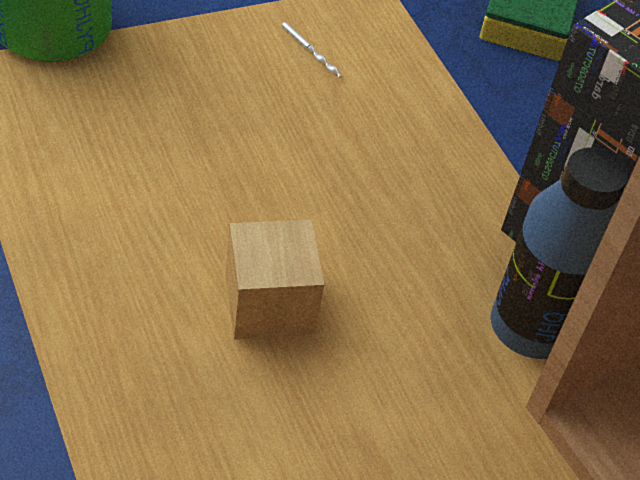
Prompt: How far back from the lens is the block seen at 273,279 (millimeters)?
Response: 619 millimeters from the camera.

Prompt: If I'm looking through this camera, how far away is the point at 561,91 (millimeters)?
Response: 626 millimeters from the camera.

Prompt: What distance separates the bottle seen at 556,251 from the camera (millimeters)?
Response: Looks like 595 millimeters.

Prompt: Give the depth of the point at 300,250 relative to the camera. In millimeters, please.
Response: Roughly 634 millimeters from the viewpoint.

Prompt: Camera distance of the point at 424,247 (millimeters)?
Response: I'd estimate 705 millimeters.

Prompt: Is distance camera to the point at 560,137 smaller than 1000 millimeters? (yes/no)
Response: Yes

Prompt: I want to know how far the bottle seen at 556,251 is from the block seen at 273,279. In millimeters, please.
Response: Close to 146 millimeters.

